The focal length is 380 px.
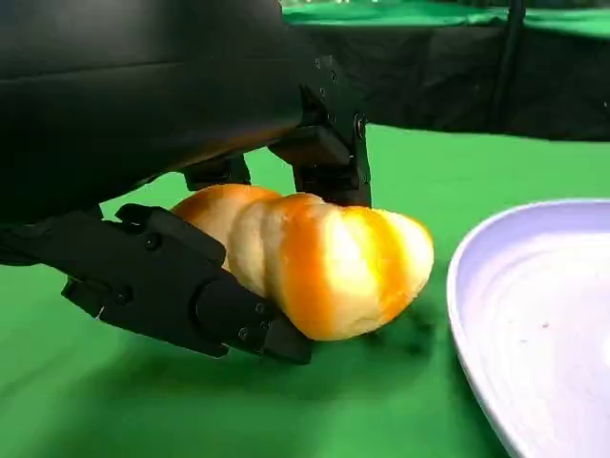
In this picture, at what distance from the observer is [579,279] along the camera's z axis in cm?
16.8

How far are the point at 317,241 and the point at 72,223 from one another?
0.198 feet

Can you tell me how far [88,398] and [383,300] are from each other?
107mm

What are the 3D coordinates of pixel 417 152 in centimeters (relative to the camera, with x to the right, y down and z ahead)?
(9.9, -7.2, 34.6)

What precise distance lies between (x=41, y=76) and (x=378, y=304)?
3.79 inches

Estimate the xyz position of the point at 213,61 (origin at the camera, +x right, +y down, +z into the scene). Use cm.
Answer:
(-1.7, -3.0, 6.6)

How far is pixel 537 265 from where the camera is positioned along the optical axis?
0.175m

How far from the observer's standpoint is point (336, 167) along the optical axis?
5.32 inches

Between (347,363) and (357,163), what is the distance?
0.241 feet

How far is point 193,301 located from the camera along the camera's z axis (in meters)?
0.093

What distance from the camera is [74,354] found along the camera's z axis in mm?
146

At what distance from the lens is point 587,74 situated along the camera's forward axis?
23.41 inches

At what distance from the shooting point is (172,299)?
8.9cm

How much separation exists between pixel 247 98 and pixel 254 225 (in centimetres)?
5.0

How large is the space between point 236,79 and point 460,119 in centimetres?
72.0

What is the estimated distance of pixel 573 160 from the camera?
1.036 feet

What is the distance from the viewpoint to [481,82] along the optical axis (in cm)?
65.5

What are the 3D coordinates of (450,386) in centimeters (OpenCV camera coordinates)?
(4.8, 5.4, 12.8)

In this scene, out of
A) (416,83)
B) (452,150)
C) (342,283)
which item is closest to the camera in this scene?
(342,283)

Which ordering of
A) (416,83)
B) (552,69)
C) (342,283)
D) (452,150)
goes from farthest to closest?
1. (416,83)
2. (552,69)
3. (452,150)
4. (342,283)

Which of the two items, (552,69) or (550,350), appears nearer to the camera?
(550,350)

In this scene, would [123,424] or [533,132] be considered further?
[533,132]

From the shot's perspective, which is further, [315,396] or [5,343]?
[5,343]
